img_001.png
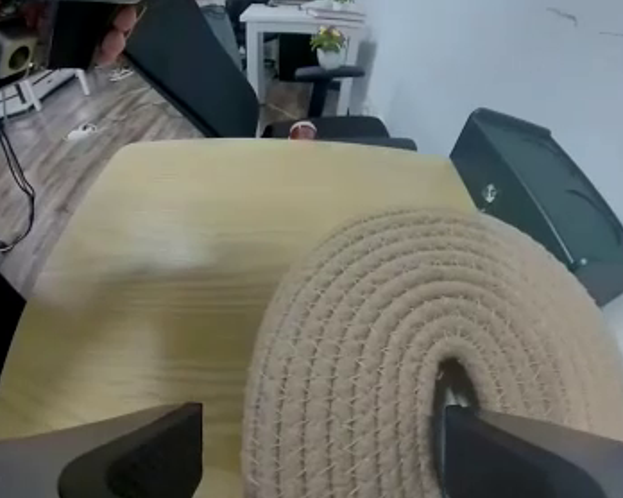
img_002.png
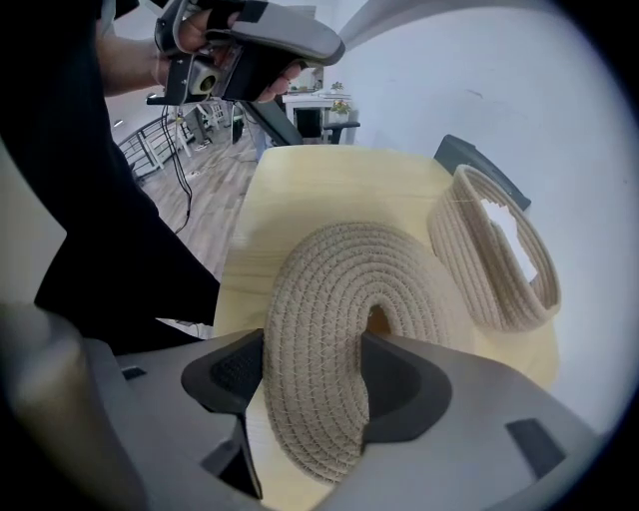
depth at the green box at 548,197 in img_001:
21.0 cm
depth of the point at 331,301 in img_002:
10.1 cm
